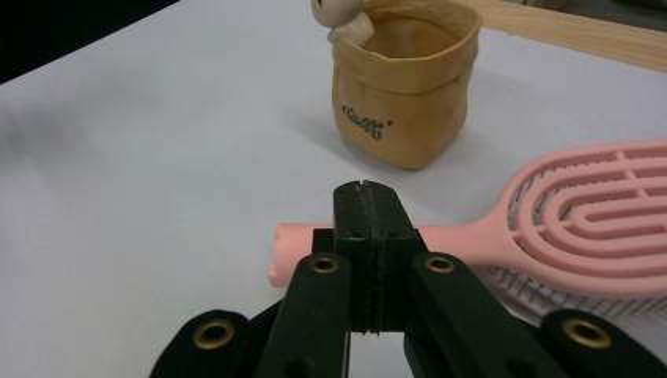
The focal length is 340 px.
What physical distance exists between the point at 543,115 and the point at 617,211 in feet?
0.349

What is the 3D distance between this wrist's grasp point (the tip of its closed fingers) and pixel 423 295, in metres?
0.051

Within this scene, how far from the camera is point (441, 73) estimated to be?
161 millimetres

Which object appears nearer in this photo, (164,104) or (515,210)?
(515,210)

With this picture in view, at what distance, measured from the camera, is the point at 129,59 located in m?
0.373

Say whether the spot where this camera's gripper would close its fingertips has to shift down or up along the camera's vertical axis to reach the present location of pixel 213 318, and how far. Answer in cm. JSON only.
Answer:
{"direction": "down", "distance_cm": 1.6}

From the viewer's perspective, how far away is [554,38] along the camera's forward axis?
309mm

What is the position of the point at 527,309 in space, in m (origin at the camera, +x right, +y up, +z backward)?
(0.082, -0.051, -0.144)

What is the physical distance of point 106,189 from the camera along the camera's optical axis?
245 millimetres

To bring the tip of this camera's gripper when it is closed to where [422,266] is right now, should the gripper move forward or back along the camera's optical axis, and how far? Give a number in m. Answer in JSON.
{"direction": "back", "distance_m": 0.044}

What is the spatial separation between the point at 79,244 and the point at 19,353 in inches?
2.51

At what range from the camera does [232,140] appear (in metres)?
0.258

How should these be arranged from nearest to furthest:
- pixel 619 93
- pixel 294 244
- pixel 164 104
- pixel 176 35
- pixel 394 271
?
pixel 394 271 < pixel 294 244 < pixel 619 93 < pixel 164 104 < pixel 176 35

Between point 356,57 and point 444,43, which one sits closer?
point 356,57

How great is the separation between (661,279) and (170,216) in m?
0.242

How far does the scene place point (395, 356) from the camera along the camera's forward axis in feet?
0.486

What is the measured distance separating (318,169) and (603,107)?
19.1 cm

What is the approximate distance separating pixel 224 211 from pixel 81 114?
0.212 meters

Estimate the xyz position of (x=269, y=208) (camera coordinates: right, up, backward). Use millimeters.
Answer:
(-39, -12, -212)

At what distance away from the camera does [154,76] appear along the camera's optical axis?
1.119 ft

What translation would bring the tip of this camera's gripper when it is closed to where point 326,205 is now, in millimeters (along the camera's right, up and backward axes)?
(-13, -4, -94)

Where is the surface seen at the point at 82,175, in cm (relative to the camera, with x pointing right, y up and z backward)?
(-19.1, 1.0, -25.9)

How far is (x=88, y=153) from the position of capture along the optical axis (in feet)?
0.906

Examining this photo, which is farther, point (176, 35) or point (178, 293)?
point (176, 35)

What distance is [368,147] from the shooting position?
0.209 m

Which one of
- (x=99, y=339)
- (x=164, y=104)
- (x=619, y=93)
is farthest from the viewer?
(x=164, y=104)

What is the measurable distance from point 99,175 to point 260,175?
5.10 inches
